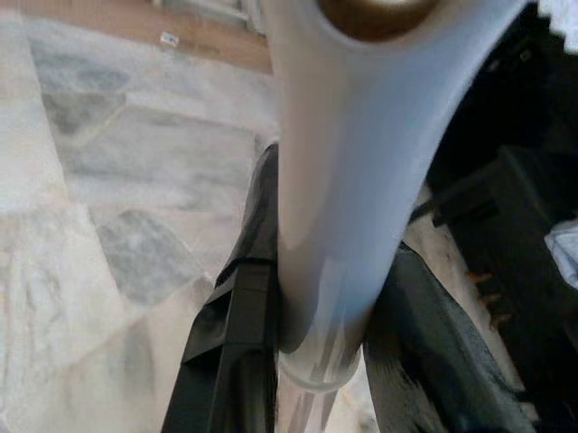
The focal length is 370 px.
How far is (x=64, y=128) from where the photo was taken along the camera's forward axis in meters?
0.799

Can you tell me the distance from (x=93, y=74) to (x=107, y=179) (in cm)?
28.8

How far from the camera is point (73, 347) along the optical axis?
0.638 m

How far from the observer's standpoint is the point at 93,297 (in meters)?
0.689

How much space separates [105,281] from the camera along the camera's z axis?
712 mm

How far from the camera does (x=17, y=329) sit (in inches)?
24.04

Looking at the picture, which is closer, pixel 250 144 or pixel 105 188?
pixel 105 188

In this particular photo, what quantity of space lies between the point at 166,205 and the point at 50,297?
0.293 m

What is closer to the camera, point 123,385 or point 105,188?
point 123,385

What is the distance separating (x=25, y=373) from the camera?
592mm

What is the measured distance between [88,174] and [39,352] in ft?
1.192

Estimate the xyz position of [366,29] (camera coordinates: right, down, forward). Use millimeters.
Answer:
(11, -28, 54)

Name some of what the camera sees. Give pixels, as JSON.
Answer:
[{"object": "grey broom handle", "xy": [335, 180]}]

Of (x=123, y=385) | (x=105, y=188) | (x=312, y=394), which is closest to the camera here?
(x=312, y=394)

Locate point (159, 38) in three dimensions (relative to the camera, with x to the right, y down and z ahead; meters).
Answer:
(-0.375, -0.493, 1.008)

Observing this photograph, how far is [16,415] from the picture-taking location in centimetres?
56.4

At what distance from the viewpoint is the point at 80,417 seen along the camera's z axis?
60.0cm

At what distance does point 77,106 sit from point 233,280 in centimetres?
94.1
